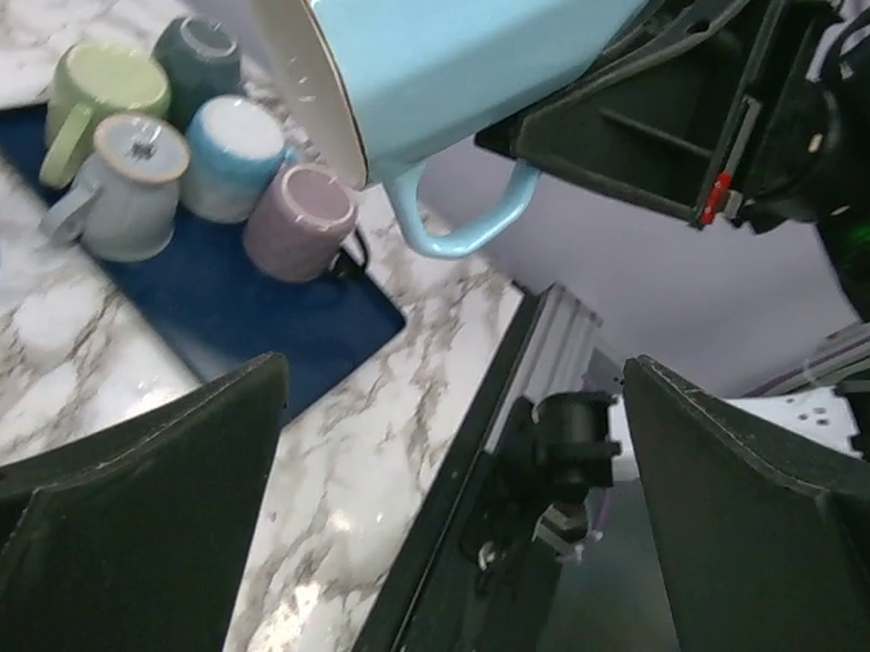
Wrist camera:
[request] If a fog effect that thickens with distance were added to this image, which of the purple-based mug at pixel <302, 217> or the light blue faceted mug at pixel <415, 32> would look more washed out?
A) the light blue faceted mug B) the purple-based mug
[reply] B) the purple-based mug
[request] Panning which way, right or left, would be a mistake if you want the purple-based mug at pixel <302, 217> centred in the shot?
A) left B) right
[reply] B) right
